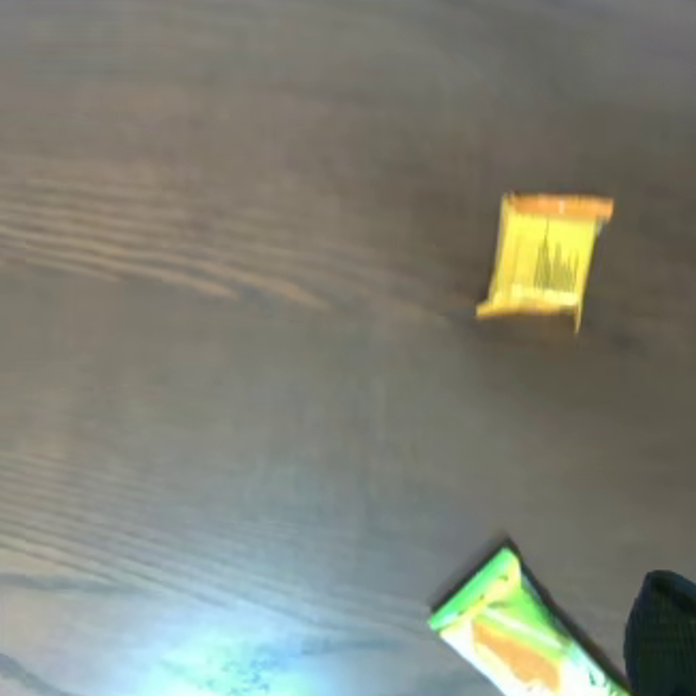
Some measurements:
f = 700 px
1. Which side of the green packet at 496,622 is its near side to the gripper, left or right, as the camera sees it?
left
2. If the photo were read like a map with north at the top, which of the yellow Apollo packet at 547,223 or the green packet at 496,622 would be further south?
the green packet
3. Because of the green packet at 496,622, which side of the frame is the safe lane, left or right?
left
